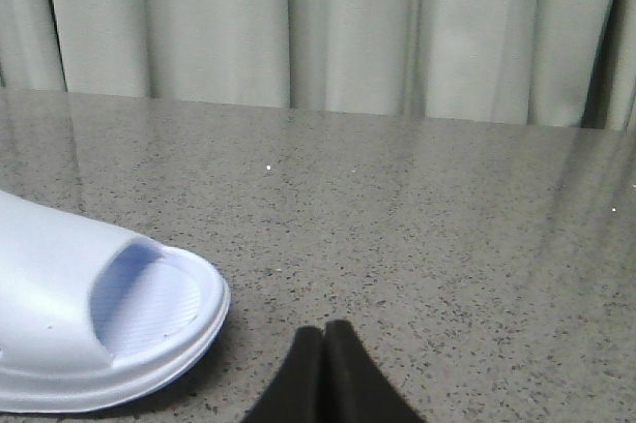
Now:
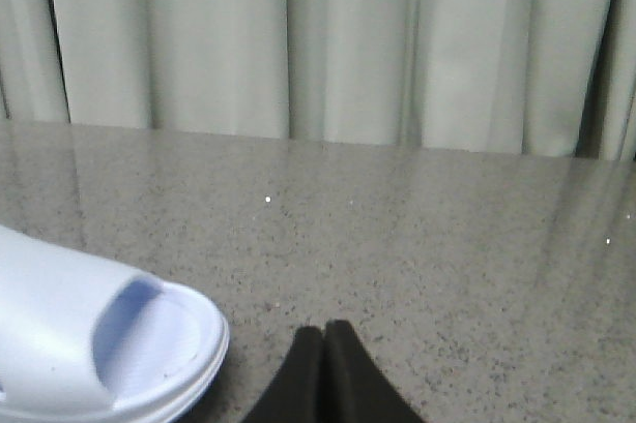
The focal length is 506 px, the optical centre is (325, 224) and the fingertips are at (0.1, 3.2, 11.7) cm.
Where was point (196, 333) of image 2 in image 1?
[196, 296]
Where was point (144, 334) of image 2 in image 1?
[143, 296]
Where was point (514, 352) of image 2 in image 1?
[518, 316]
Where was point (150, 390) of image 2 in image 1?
[150, 349]
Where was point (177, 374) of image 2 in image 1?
[177, 335]
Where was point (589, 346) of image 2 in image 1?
[595, 311]
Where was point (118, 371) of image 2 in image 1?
[117, 331]
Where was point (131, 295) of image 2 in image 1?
[129, 258]
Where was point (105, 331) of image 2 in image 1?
[103, 292]
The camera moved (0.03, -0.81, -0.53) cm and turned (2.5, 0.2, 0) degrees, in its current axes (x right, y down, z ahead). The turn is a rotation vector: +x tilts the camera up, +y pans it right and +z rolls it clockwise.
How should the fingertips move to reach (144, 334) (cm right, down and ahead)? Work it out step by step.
In image 1: (143, 296)
Lens distortion: small
With the camera's turn undone = (143, 296) rotated by (-2.5, -0.2, 0) degrees = (140, 319)
Parallax in y = 319 − 334 = -15 px
Pixels from centre = 319 − 224 = 95 px
Depth = (focal length × move down − pixels from centre × move ahead) ÷ parallax = (506 × (-0.81) − 95 × (-0.53)) ÷ (-15) = (-409.86 − (-50.35)) ÷ (-15) = -359.51 ÷ (-15) = 24.0 cm
Right of the camera = (x − centre x) × depth ÷ focal length = (144 − 325) × 24.0 ÷ 506 = -8.6 cm
Down from the camera = (y − centre y) × depth ÷ focal length = (334 − 224) × 24.0 ÷ 506 = 5.2 cm
From the fingertips = (right, down, depth) − fingertips = (-8.6, 5.2, 24.0) − (0.1, 3.2, 11.7) = (-8.7, 2.0, 12.3) cm
Would the fingertips close on that exact spot? no
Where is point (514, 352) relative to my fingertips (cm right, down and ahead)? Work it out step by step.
In image 1: (518, 316)
Lens distortion: small
With the camera's turn undone = (518, 316) rotated by (-2.5, -0.2, 0) degrees = (518, 339)
Parallax in y = 339 − 352 = -13 px
Pixels from centre = 339 − 224 = 115 px
Depth = (focal length × move down − pixels from centre × move ahead) ÷ parallax = (506 × (-0.81) − 115 × (-0.53)) ÷ (-13) = (-409.86 − (-60.95)) ÷ (-13) = -348.91 ÷ (-13) = 26.8 cm
Right of the camera = (x − centre x) × depth ÷ focal length = (514 − 325) × 26.8 ÷ 506 = 10.0 cm
Down from the camera = (y − centre y) × depth ÷ focal length = (352 − 224) × 26.8 ÷ 506 = 6.8 cm
From the fingertips = (right, down, depth) − fingertips = (10.0, 6.8, 26.8) − (0.1, 3.2, 11.7) = (9.9, 3.6, 15.1) cm
Would the fingertips close on that exact spot? no
